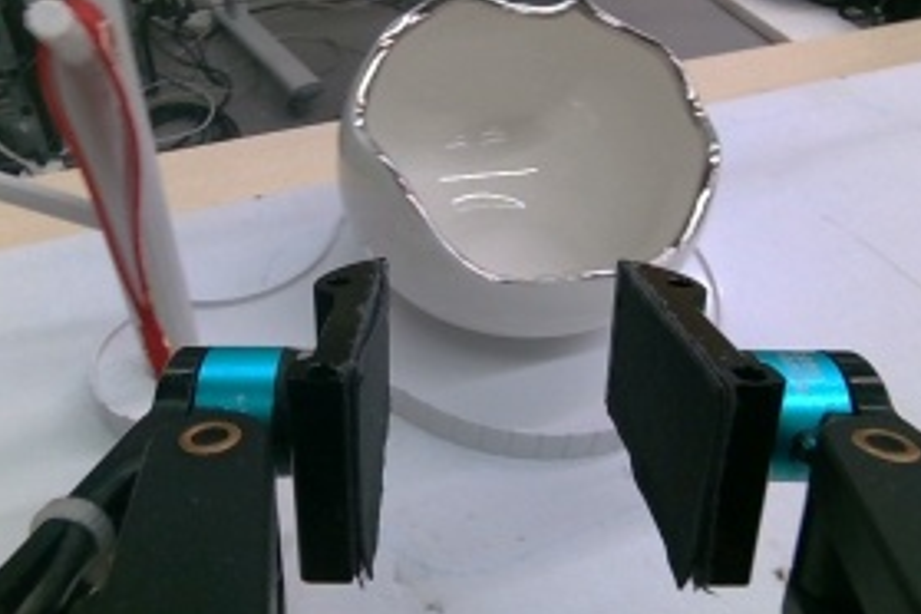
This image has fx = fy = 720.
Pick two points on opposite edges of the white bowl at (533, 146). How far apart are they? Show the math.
True size ≈ 13.0 cm
Edge pixels: (427, 312), (610, 17)
Size in pixels = √((610 − 427)² + (312 − 17)²) = 347 px
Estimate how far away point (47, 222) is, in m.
0.341
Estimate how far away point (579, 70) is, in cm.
28.9
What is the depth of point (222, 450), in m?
0.066
